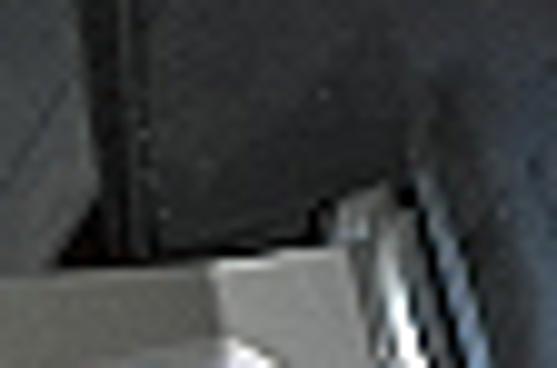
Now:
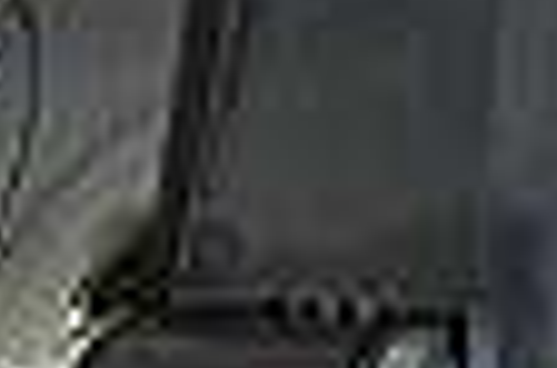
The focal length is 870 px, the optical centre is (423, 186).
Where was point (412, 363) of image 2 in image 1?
[365, 213]
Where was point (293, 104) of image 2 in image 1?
[201, 55]
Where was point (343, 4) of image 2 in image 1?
out of view
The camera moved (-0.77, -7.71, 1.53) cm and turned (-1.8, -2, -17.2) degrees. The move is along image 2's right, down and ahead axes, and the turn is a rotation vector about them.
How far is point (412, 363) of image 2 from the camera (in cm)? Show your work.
Same point in image 1: (365, 213)
Lens distortion: small
With the camera's turn undone = (365, 213) rotated by (1.8, 2, 17.2) degrees = (394, 172)
Parallax in y = 172 - 363 = -191 px
Pixels from centre = 172 - 186 = -14 px
Depth = (focal length · move down - pixels from centre · move ahead) / parallax = (870 · (-7.71) - (-14) · 1.53) / (-191) = (-6707.7 - (-21.42)) / (-191) = -6686.28 / (-191) = 35.0 cm
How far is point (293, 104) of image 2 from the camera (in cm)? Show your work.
Same point in image 1: (201, 55)
Lens distortion: small
With the camera's turn undone = (201, 55) rotated by (1.8, 2, 17.2) degrees = (284, -27)
Parallax in y = -27 - 104 = -131 px
Pixels from centre = -27 - 186 = -213 px
Depth = (focal length · move down - pixels from centre · move ahead) / parallax = (870 · (-7.71) - (-213) · 1.53) / (-131) = (-6707.7 - (-325.89)) / (-131) = -6381.81 / (-131) = 48.7 cm
